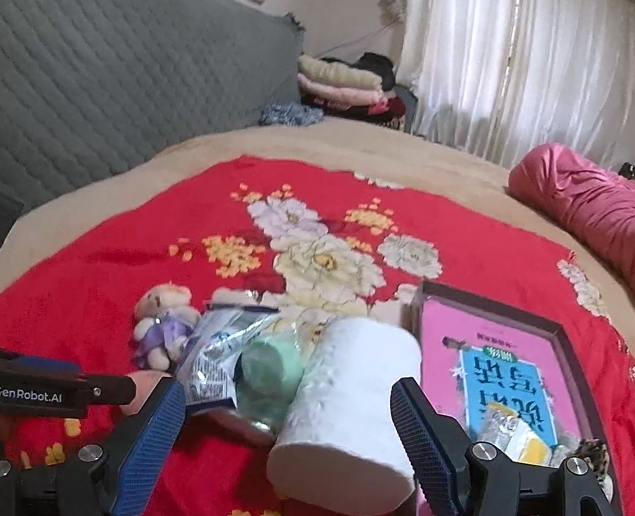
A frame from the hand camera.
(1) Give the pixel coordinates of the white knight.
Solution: Not in view
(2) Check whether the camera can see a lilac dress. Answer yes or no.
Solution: Yes
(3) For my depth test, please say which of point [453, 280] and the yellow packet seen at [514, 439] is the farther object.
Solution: Point [453, 280]
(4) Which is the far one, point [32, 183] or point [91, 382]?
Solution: Point [32, 183]
